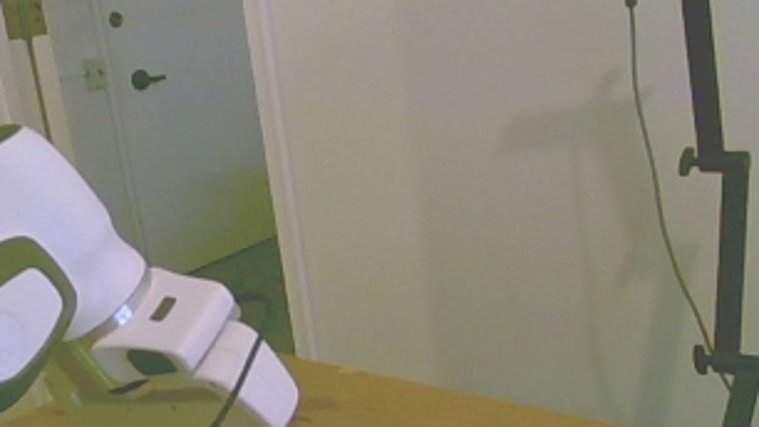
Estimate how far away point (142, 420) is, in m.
0.709
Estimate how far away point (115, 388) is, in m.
0.664
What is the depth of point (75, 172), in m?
0.614
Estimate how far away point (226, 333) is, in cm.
63.6
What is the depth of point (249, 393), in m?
0.627
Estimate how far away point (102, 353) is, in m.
0.624
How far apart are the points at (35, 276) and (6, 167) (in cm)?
6.7
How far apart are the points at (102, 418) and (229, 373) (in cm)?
16.0
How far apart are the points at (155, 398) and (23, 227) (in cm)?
16.8
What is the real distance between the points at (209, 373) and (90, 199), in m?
0.131
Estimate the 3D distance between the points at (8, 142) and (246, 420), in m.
0.233
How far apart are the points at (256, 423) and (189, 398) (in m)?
0.050
